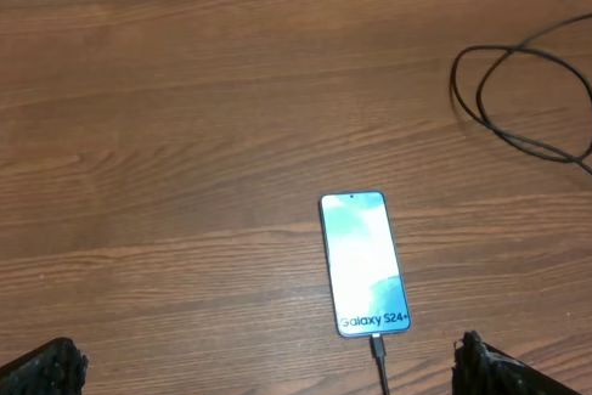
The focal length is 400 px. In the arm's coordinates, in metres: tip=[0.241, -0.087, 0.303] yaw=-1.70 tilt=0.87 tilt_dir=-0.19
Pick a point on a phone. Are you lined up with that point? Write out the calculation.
Phone: pixel (364, 267)
Going straight down, the gripper lands at: (247, 382)
Offset right in the picture ≈ 0.120 m
Offset up in the picture ≈ 0.114 m
Picture right, in the arm's axes = (cos(yaw), sin(yaw)) = (cos(-1.70), sin(-1.70)) = (-0.129, -0.992)
Picture up, in the arm's axes = (-sin(yaw), cos(yaw)) = (0.992, -0.129)
Move = offset right · picture right + offset up · picture up = 0.120 · (-0.129, -0.992) + 0.114 · (0.992, -0.129) = (0.098, -0.134) m
New position = tip + move = (0.241, -0.087) + (0.098, -0.134) = (0.339, -0.221) m
Length of the move = √(0.098² + (-0.134)²) = 0.166 m
Lined up (within 0.02 m)? 0.166 ≥ 0.02, so no
